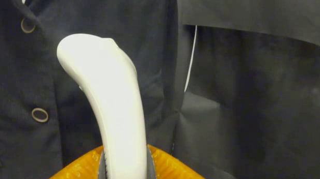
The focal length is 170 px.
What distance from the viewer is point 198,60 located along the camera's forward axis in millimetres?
818

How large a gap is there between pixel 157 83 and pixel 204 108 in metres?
0.641

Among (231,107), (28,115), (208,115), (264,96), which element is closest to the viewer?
(28,115)

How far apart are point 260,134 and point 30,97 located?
2.456 feet

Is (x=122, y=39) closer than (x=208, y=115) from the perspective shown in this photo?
Yes

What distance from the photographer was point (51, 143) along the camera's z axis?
0.577ft

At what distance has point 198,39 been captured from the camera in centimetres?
79.1

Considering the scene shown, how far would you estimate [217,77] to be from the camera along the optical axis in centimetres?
74.4

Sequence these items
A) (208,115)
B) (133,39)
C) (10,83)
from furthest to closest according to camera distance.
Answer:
(208,115), (133,39), (10,83)

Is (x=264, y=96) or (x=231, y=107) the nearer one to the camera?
(x=264, y=96)

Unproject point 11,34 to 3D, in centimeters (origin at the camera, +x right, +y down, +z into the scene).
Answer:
(-15.5, -6.7, 11.5)

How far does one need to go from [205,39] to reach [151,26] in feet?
2.026

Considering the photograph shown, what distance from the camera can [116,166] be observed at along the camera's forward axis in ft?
0.346

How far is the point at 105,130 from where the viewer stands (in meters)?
0.116

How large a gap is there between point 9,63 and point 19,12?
66 mm

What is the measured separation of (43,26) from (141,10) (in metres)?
0.126

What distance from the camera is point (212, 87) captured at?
774 millimetres

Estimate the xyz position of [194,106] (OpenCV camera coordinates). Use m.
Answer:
(0.183, 0.101, 0.864)

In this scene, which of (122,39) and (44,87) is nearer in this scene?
(44,87)

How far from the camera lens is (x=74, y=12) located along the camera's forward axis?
15.4 centimetres

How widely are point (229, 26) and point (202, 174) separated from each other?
875mm

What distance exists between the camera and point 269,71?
0.517 metres

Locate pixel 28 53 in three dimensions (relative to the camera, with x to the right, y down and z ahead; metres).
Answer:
(-0.139, -0.044, 0.134)
